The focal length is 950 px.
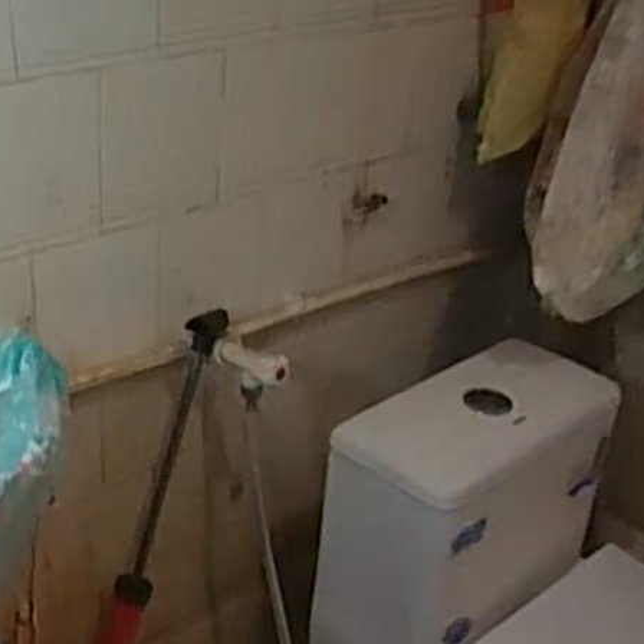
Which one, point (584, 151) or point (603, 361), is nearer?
point (584, 151)

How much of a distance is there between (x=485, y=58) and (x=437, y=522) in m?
0.610

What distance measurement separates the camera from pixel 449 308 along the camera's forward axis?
5.049 ft

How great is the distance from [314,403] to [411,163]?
32.5cm

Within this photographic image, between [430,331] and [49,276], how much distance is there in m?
0.818

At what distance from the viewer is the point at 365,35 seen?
1.121m

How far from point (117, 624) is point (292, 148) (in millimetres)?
579

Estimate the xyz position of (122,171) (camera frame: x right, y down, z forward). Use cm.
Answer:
(-19.3, -14.2, 91.8)

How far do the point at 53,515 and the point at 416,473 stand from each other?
400mm

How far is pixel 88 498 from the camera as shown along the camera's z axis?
1.017 metres

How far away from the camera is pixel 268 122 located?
1.063 metres

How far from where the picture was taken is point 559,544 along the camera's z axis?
4.053 feet

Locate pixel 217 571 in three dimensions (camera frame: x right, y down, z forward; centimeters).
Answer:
(-14.9, 35.8, 132.2)

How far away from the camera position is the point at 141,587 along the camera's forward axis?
3.396ft

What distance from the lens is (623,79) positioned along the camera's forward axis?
1.114 meters

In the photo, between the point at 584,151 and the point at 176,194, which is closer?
the point at 176,194

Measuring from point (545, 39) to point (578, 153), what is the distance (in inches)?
6.76

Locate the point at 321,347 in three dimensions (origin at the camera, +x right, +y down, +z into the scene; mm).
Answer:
(-3, 35, 1230)

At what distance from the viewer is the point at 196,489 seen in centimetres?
118.5

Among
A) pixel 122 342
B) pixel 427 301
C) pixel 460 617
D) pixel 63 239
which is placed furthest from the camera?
pixel 427 301

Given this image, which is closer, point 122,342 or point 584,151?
point 122,342

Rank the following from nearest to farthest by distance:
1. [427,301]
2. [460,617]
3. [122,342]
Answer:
[122,342], [460,617], [427,301]

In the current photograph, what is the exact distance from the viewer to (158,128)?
938mm
